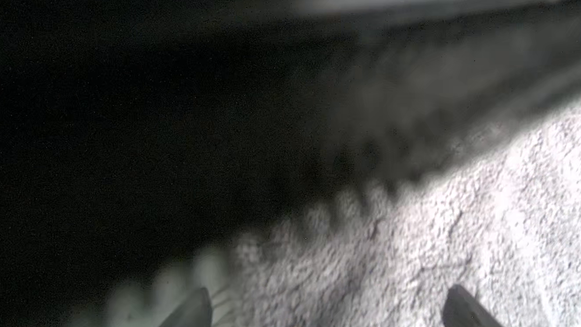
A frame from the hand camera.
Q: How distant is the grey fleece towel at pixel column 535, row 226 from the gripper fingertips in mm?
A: about 128 mm
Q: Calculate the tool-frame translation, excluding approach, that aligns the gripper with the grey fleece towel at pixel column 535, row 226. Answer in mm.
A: right by 113 mm; down by 24 mm
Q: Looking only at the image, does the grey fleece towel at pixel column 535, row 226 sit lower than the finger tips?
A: no
